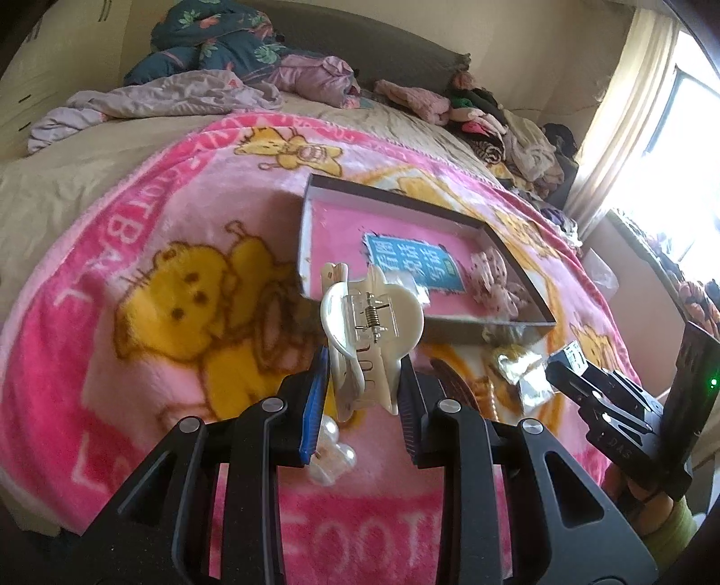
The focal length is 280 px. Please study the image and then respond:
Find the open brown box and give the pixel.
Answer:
(310,216)

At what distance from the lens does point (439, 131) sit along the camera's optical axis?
4.263ft

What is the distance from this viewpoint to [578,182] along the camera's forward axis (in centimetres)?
138.3

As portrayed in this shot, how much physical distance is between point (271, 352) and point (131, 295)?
0.418 ft

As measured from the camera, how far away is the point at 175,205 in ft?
0.873

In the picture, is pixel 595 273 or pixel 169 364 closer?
pixel 169 364

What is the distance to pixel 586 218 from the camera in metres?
1.350

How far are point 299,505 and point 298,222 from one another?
285mm

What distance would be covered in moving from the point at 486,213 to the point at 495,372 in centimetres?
44.7

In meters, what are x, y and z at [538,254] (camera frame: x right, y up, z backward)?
(0.417, 0.076, -0.548)

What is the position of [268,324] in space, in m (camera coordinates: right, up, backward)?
(-0.073, -0.030, -0.214)

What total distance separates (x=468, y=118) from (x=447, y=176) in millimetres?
1105

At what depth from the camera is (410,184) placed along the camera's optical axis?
522mm

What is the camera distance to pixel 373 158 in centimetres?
57.1

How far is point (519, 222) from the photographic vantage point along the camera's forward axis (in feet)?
2.150

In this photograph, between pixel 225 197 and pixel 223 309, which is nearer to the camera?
pixel 223 309

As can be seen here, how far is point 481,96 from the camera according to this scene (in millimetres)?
1505

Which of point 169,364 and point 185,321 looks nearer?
point 169,364
